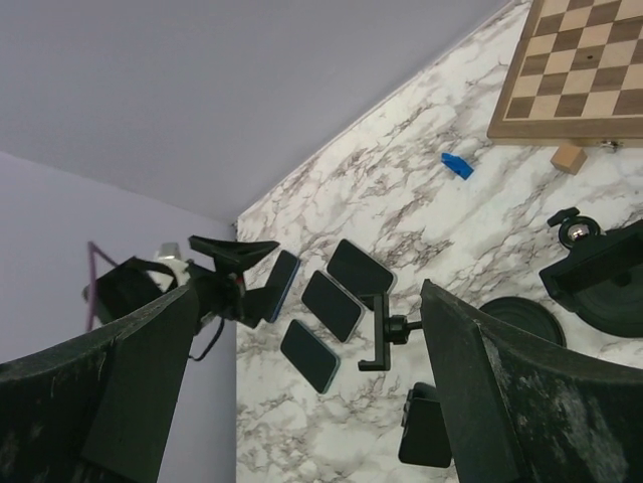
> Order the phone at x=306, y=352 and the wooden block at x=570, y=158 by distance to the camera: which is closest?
The wooden block.
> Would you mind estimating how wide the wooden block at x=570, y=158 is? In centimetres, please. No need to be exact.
Probably around 3 centimetres.
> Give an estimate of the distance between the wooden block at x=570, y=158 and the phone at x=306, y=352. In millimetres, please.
Close to 498 millimetres.
